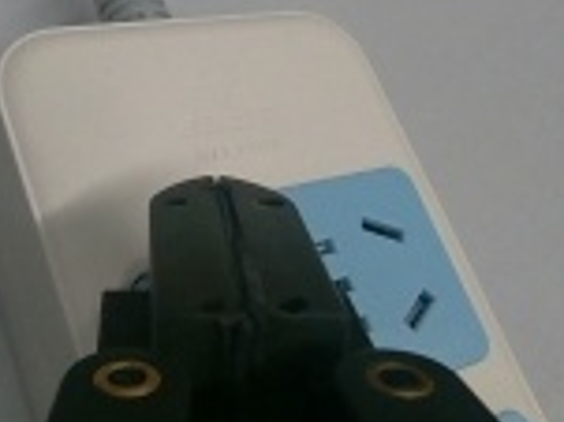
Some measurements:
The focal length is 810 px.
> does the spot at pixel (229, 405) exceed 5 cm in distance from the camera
Yes
